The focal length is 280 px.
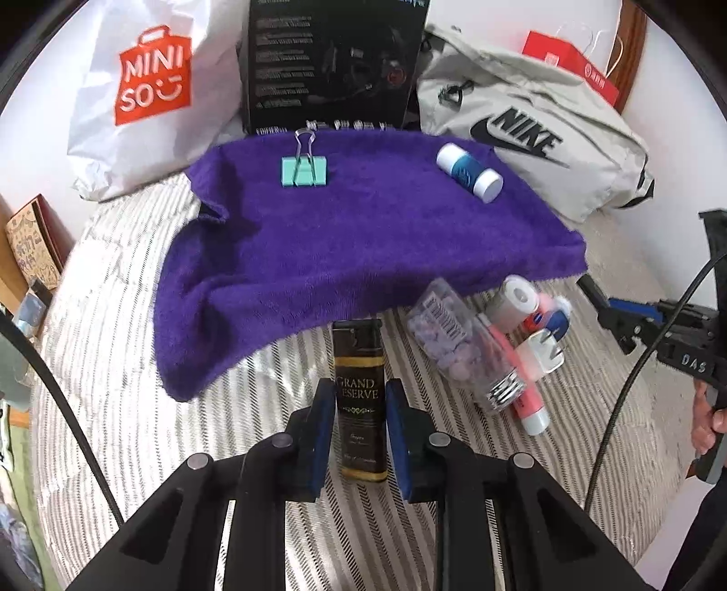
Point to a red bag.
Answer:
[573, 64]

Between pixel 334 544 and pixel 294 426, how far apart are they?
7.7 centimetres

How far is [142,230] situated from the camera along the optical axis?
0.652 feet

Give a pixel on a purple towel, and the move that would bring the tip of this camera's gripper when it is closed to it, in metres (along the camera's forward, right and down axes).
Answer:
(364, 246), offset (0.072, 0.004, -0.086)

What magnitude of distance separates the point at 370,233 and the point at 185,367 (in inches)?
6.29

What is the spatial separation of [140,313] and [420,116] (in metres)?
0.419

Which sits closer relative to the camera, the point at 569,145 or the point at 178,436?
the point at 178,436

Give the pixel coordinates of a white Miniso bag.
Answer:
(146,91)

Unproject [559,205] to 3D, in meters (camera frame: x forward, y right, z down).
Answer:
(0.297, 0.282, -0.154)

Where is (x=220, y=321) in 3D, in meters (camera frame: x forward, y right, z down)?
(0.132, -0.072, 0.003)

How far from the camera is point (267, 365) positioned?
15.1cm

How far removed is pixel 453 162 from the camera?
0.262 meters

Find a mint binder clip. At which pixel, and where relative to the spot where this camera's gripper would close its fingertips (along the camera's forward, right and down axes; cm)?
[303,171], offset (9.9, -5.1, -16.7)

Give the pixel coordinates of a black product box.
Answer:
(332, 64)

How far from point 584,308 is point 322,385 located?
0.257 metres

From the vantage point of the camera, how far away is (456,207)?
249 millimetres

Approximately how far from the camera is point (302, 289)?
0.140 m

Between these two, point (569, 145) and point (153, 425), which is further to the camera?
point (569, 145)

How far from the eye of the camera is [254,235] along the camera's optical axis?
197mm

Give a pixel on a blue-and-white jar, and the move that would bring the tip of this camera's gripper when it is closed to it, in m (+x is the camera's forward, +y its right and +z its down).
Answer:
(469,172), offset (0.121, 0.117, -0.186)

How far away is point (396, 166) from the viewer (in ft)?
0.915

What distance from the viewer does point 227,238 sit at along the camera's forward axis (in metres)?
0.179

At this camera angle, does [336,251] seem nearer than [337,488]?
No
